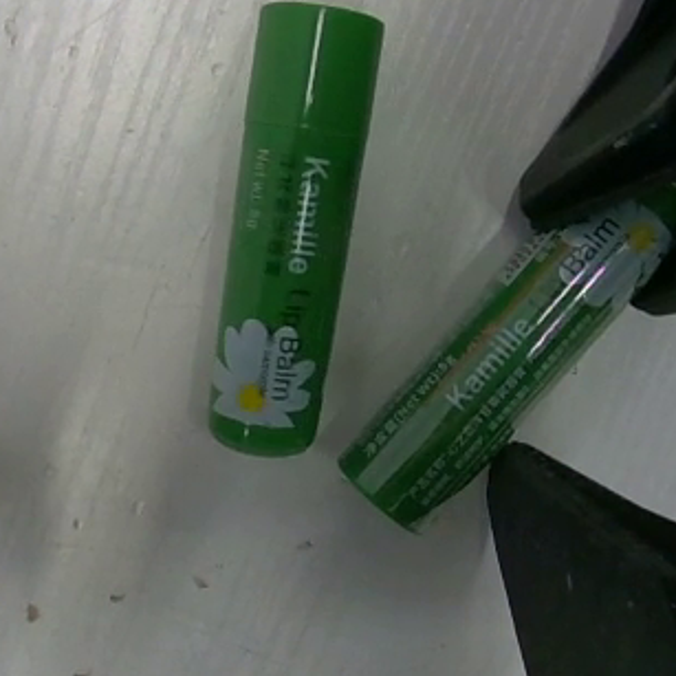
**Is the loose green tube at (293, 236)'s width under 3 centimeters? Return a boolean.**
true

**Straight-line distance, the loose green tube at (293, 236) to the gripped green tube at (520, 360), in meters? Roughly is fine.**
0.04

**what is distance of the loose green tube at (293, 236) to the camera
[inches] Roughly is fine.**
5

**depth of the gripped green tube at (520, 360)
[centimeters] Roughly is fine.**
13

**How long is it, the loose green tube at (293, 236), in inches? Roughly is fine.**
3

